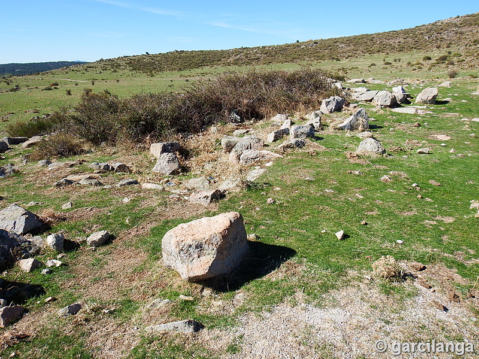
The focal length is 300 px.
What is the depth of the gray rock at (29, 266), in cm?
469.1
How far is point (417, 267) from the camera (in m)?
4.258
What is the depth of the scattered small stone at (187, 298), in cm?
398.4
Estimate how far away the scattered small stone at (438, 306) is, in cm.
358.6
